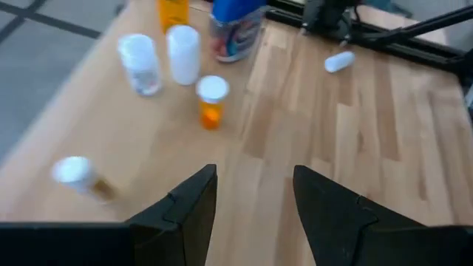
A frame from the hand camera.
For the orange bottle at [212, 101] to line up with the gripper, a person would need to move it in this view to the right.
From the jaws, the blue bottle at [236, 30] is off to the left as seen in the photo.
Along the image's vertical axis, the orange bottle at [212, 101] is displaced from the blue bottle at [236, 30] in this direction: down.
